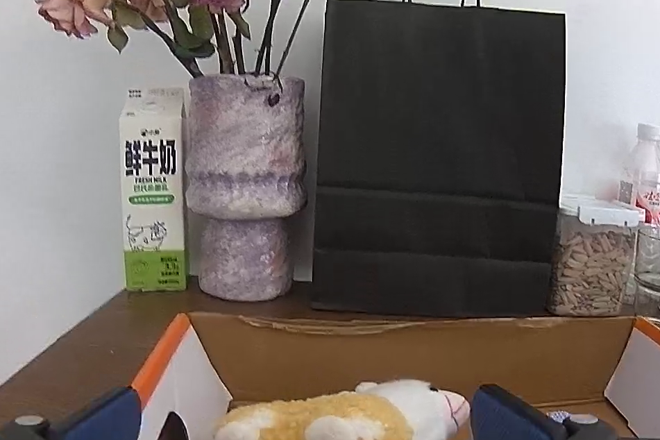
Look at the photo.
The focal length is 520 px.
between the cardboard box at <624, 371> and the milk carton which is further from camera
the milk carton
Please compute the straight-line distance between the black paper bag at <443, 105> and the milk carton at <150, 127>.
31.0 cm
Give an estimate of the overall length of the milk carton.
23.1 cm
